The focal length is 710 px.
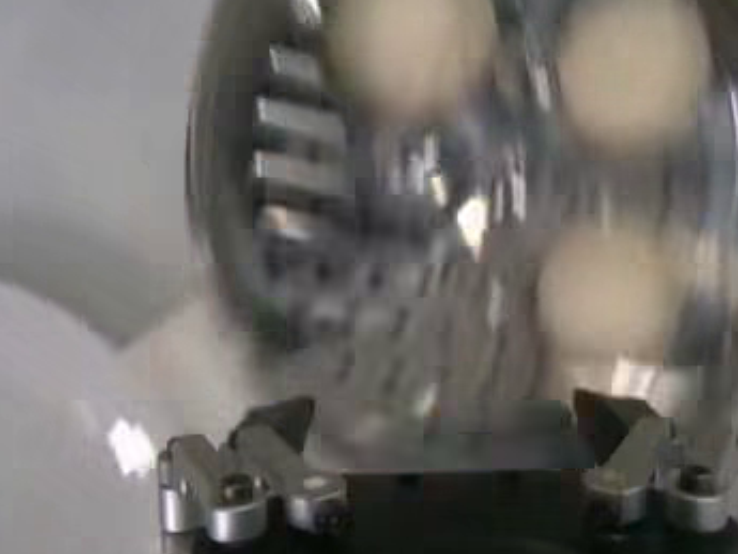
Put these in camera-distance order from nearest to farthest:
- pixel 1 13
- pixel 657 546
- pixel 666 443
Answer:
1. pixel 657 546
2. pixel 666 443
3. pixel 1 13

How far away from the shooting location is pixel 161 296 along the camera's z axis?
45.3cm

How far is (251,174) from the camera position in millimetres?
314

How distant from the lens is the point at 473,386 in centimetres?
34.6

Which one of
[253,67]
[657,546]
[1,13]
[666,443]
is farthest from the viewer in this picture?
[1,13]

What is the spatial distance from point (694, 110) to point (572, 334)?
0.479 feet

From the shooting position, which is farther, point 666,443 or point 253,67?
point 253,67

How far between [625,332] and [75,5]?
364 millimetres

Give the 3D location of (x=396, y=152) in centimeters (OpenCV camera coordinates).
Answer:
(1.4, -5.8, 32.9)

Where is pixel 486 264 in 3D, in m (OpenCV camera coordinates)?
(0.058, -0.006, 0.343)

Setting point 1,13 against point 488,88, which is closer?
point 488,88

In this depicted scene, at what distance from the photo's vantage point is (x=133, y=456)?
17.46 inches

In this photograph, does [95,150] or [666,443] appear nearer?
[666,443]

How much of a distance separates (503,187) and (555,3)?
0.10 metres

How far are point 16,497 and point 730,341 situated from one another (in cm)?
41.5

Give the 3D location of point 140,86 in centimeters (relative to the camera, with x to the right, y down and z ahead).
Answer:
(-13.9, -11.6, 44.0)

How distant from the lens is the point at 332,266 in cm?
32.7

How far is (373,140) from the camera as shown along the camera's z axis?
325 mm

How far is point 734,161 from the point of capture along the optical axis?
36.9 centimetres

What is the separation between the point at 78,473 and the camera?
443mm

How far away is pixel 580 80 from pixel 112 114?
0.28 m

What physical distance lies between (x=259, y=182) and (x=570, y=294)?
0.513 feet

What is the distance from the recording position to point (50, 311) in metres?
0.41
